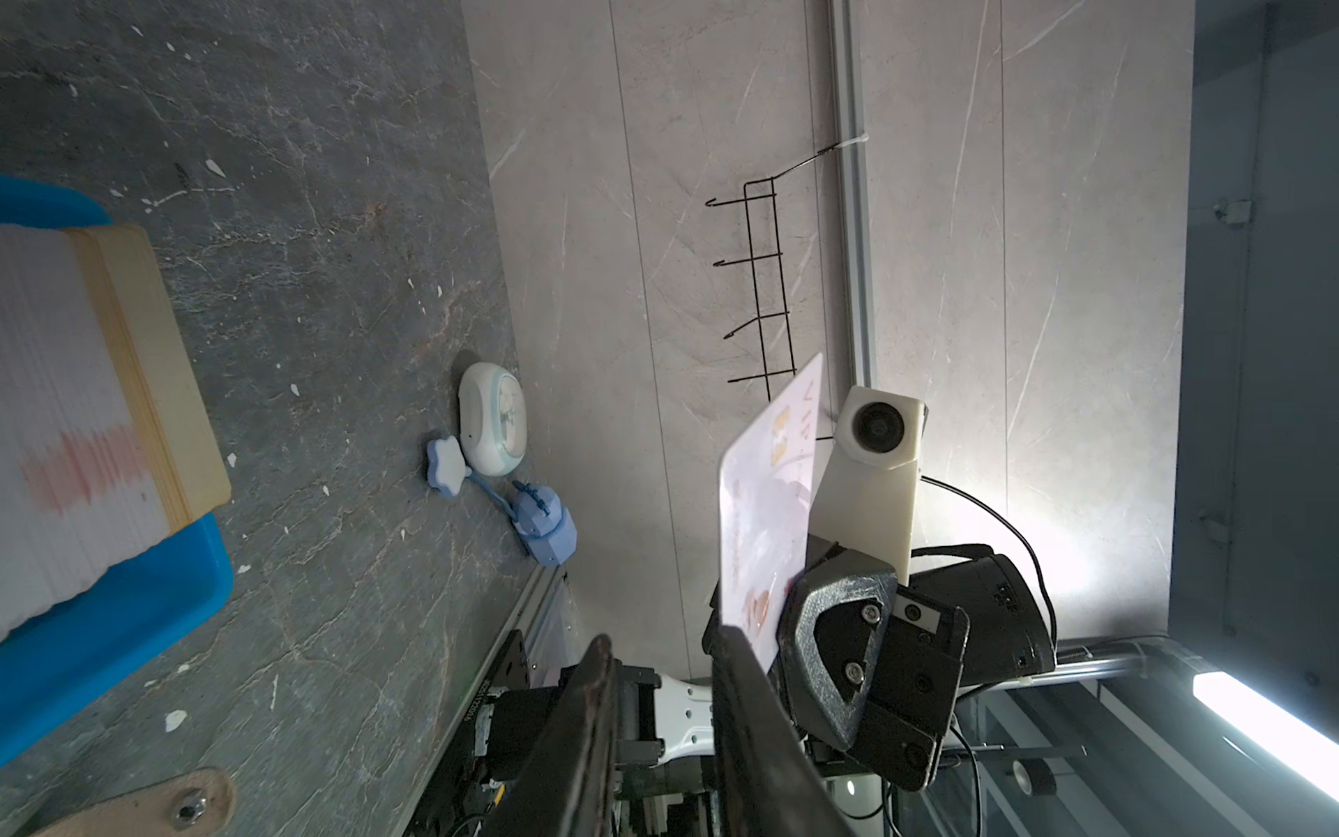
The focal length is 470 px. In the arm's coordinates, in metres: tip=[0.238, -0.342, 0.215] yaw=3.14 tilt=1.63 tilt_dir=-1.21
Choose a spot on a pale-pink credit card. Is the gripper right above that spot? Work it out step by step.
Pale-pink credit card: at (769, 457)
Spot straight below the gripper: left of the image
Offset right in the image ≈ -0.034 m (as if seen from straight overhead; perspective puts the point's pixel right of the landing spot)
Offset up in the image ≈ 0.008 m
Image right, in the arm's axes = (cos(yaw), sin(yaw)) = (cos(3.14), sin(3.14)) = (-1.000, 0.002)
Image up, in the arm's axes = (-sin(yaw), cos(yaw)) = (-0.002, -1.000)
Move = offset right * image right + offset up * image up = -0.034 * (-1.000, 0.002) + 0.008 * (-0.002, -1.000) = (0.034, -0.008) m
Target = tip + move = (0.238, -0.342) + (0.034, -0.008) = (0.272, -0.350) m
Distance to move = sqrt(0.034^2 + (-0.008)^2) = 0.035 m
Lined up (within 0.02 m)? 0.035 >= 0.02, so no
